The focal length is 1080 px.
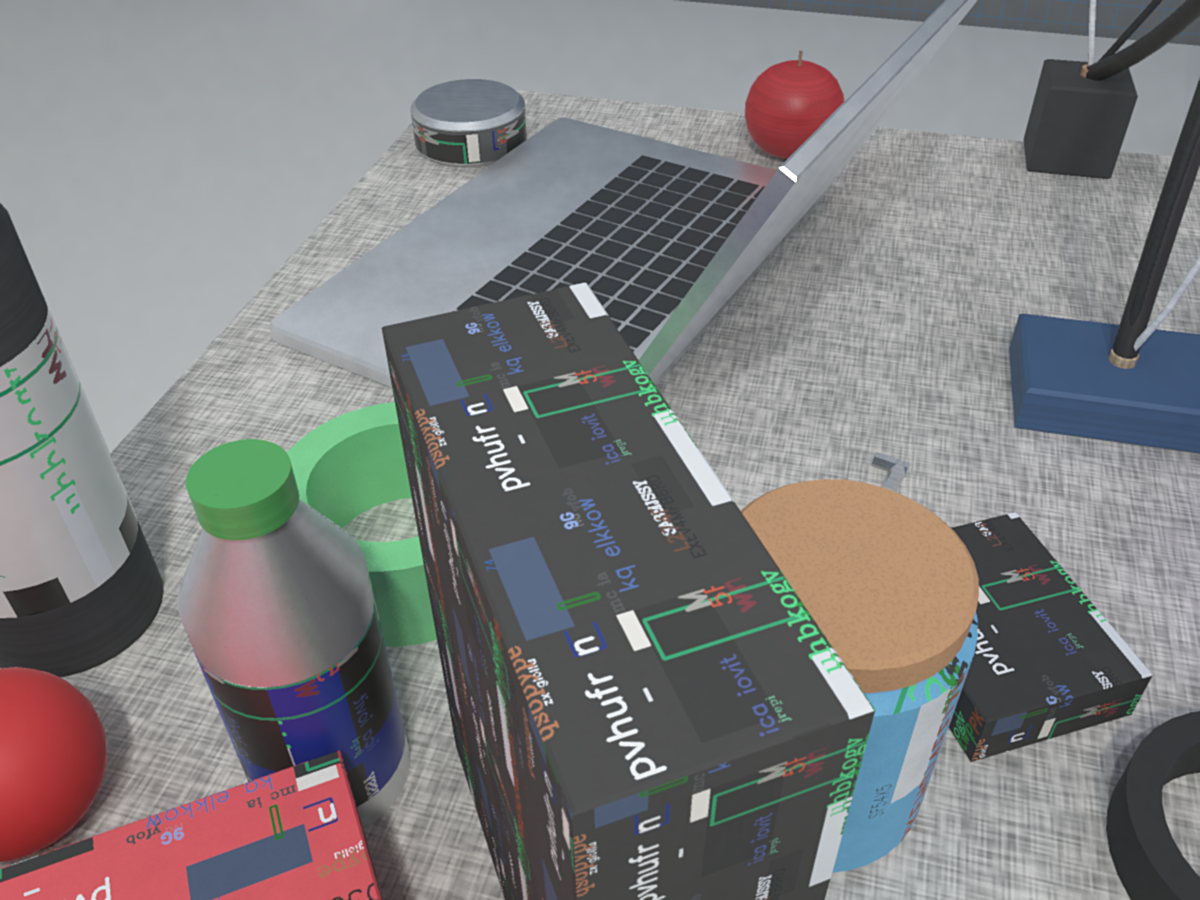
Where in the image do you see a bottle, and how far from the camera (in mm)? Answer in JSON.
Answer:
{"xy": [289, 627], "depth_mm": 325}

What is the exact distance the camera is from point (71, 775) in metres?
0.374

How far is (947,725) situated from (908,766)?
2.0 cm

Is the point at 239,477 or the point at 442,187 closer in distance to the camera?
the point at 239,477

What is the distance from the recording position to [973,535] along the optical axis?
1.546ft

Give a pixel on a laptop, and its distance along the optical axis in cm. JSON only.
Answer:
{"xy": [600, 229], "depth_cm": 70.0}

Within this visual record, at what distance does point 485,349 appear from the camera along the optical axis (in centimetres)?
28.3

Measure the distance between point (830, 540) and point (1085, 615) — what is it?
6.28 inches

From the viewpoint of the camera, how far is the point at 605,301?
0.638 meters

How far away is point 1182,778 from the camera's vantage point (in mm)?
412

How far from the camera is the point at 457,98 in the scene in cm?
80.2

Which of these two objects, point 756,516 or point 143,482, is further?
point 143,482

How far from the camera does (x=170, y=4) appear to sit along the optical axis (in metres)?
3.286

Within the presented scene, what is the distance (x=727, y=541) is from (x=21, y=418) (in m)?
0.278

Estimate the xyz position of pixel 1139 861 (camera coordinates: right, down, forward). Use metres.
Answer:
(0.184, 0.141, 0.369)

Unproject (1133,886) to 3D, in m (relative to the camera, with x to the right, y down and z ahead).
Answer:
(0.185, 0.151, 0.374)

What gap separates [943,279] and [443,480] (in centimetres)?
50.9

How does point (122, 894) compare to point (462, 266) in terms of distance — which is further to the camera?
point (462, 266)

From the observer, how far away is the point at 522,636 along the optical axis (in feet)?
0.695
